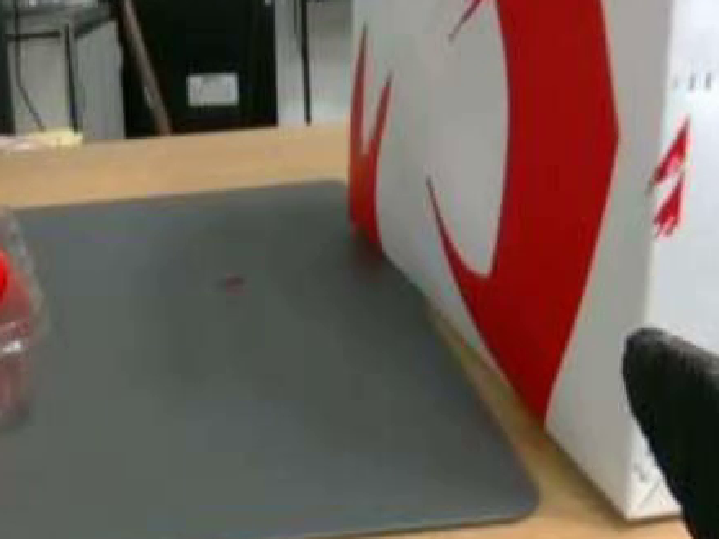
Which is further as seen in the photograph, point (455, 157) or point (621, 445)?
point (455, 157)

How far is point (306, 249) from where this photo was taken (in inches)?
18.65

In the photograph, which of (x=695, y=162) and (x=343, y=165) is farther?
(x=343, y=165)

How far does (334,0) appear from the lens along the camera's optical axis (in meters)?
2.713

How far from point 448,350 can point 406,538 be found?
11.6cm

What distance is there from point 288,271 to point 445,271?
0.115 metres

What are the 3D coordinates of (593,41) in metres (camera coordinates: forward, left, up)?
(0.241, -0.065, 0.048)

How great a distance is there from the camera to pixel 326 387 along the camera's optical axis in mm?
321

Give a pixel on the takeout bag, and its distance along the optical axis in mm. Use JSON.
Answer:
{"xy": [685, 48], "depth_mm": 215}

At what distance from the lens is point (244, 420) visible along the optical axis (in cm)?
29.7

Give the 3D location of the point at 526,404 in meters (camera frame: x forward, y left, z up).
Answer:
(0.301, -0.059, -0.037)

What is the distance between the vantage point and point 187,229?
0.510 metres

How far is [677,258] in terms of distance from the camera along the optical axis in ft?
0.751

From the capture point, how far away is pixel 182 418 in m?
0.296

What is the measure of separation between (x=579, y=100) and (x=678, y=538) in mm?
99

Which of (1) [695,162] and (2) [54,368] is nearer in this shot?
(1) [695,162]

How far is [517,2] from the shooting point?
0.898ft

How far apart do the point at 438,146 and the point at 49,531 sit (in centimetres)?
19.5
